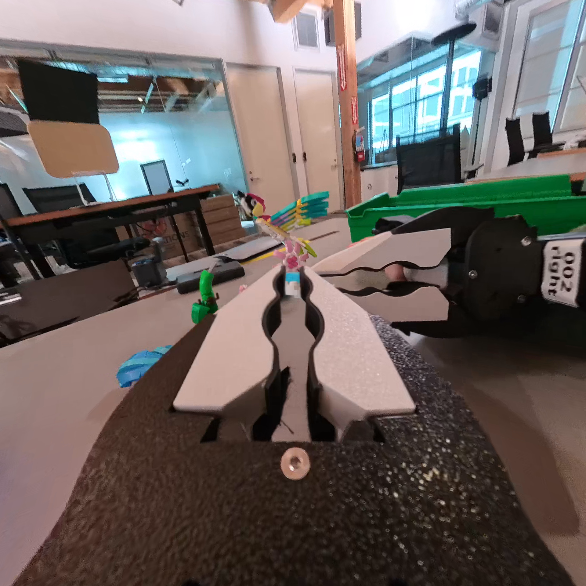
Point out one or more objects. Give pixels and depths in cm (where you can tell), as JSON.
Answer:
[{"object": "green bin", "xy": [475, 203]}, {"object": "grey table", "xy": [63, 380], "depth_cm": 27.9}, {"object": "pink flower", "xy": [293, 257]}]

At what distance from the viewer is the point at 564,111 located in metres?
4.652

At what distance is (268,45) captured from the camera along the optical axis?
3677 mm

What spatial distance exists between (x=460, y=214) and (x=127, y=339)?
1.316 ft

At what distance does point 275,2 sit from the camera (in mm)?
3470

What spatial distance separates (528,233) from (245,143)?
4.521m

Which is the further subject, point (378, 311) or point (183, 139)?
point (183, 139)

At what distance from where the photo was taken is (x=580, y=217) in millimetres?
250

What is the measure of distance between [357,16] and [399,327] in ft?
19.309

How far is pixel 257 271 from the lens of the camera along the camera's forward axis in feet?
1.692

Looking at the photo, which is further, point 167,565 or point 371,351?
point 371,351

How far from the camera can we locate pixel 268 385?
0.070 metres

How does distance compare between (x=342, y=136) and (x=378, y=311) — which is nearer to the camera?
(x=378, y=311)

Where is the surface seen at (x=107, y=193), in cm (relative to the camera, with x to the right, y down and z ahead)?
(-231.8, -125.0, 307.4)

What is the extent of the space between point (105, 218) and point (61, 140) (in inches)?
15.67

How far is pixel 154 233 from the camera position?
356.5 centimetres

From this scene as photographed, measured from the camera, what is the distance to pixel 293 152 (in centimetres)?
434.5

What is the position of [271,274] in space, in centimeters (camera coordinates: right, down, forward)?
(-1.1, -0.9, 12.1)
